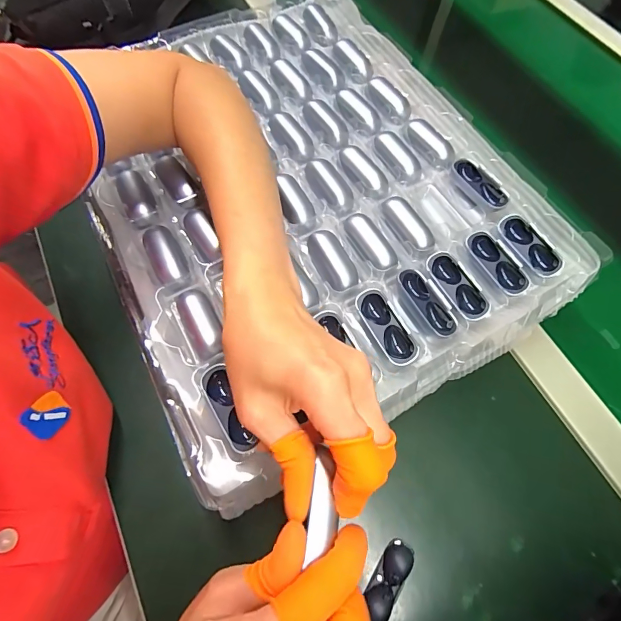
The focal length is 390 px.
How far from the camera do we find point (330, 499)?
184mm

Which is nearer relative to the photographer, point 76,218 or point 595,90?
point 76,218

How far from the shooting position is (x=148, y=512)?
0.989ft

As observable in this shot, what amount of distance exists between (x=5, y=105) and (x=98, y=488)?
0.239 m

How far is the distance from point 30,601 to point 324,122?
0.412 m

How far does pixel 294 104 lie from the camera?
383 millimetres

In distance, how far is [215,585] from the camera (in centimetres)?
18.1

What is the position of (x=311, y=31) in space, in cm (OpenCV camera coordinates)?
(0.1, -30.9, 42.4)

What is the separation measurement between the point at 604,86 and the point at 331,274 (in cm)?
62.5

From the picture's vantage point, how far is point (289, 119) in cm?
37.0

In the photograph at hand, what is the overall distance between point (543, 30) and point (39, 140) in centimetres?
79.6

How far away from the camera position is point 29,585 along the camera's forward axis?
0.755 feet

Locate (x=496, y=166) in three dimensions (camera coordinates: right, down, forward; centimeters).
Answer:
(16.7, -13.0, 34.6)

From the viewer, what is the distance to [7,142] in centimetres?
20.7

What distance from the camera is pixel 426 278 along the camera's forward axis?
0.998ft

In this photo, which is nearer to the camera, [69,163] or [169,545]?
[69,163]

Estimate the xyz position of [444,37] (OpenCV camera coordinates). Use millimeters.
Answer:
(233, -475, 662)

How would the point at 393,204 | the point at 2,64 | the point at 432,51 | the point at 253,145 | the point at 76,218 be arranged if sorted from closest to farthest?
the point at 2,64 → the point at 253,145 → the point at 393,204 → the point at 76,218 → the point at 432,51

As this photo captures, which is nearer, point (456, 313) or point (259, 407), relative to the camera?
point (259, 407)

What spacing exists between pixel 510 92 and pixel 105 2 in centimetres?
57.2

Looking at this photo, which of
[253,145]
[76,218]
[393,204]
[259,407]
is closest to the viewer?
[259,407]

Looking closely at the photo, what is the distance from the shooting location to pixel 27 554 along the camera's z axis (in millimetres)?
227

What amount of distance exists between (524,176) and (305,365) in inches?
11.56
